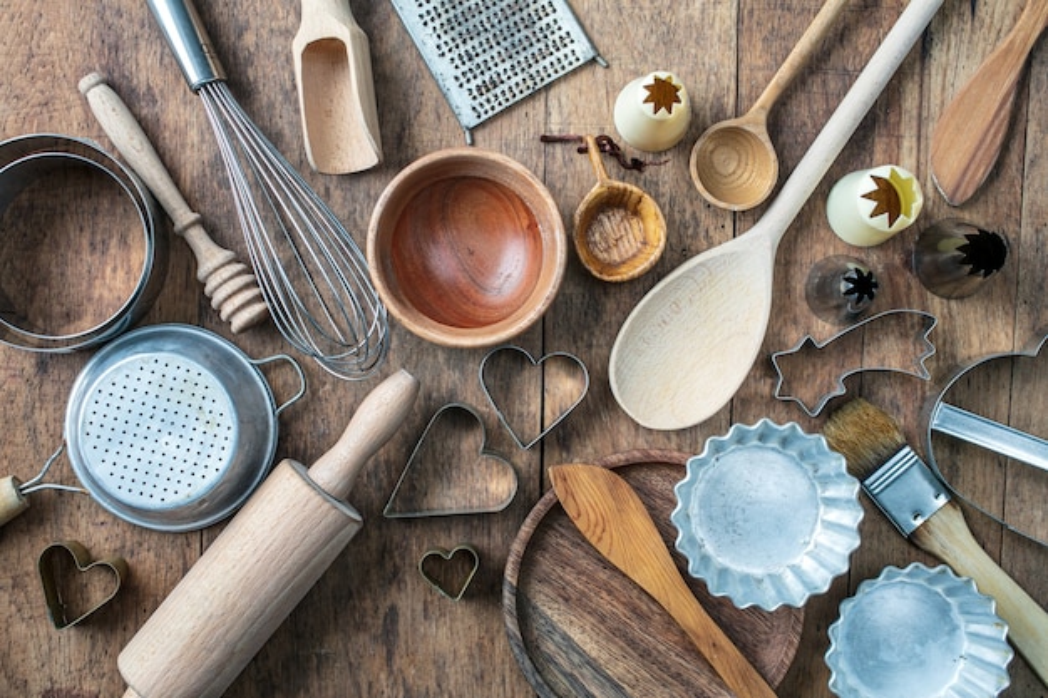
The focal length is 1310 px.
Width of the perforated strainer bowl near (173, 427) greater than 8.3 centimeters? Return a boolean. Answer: True
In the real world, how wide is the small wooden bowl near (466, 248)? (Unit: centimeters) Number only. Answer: 10.3
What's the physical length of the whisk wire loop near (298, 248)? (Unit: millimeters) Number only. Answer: 176
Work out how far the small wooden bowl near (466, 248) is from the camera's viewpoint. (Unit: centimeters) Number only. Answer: 68.5
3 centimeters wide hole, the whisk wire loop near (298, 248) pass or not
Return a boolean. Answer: False
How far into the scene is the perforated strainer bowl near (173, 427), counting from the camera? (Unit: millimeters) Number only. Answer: 681
